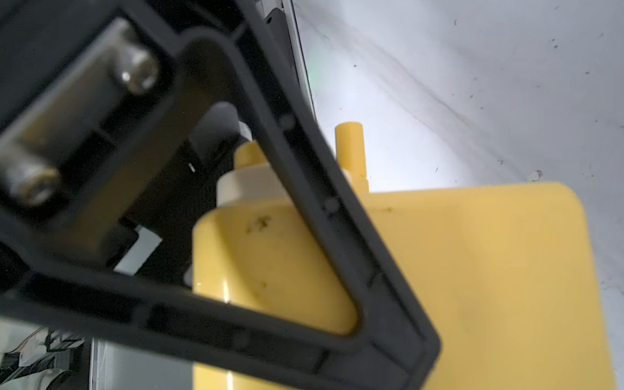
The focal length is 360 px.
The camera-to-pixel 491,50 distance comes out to 24 centimeters.
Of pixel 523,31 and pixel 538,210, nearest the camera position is pixel 538,210.
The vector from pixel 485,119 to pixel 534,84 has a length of 3 centimeters.
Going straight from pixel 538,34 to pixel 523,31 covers 1 centimeter.
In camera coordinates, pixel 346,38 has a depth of 33 centimeters.
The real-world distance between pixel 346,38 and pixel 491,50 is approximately 13 centimeters.
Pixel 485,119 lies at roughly 23 centimeters from the camera.
